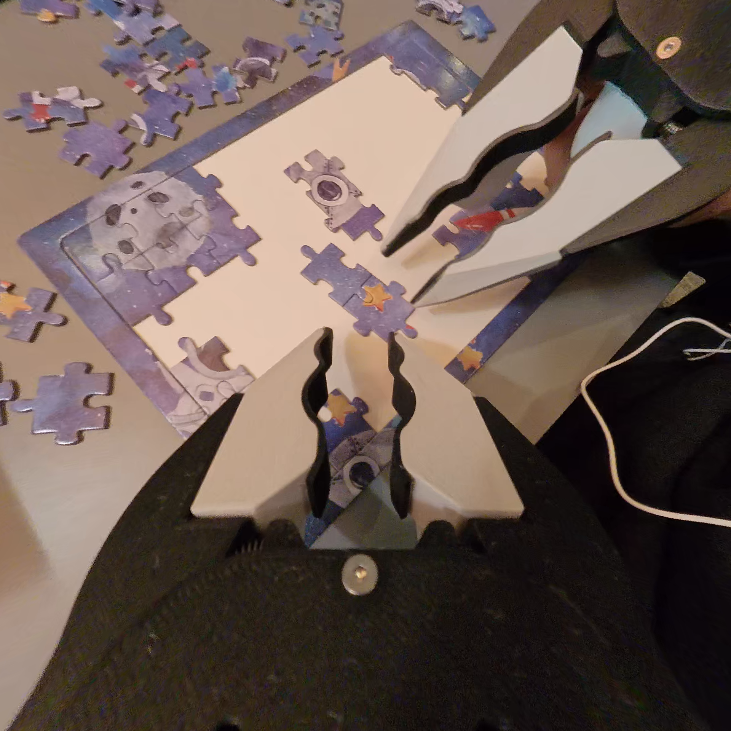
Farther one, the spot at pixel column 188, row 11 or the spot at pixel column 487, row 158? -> the spot at pixel column 188, row 11
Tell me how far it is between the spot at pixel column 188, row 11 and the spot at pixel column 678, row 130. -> 30.1 centimeters
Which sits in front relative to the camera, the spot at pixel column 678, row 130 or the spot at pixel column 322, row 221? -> the spot at pixel column 678, row 130
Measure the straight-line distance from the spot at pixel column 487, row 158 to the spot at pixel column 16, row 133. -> 25.8 centimeters
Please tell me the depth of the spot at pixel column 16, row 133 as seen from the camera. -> 17.5 centimeters
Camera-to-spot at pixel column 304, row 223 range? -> 18.4 centimeters
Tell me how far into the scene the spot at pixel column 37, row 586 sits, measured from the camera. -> 12.8 centimeters
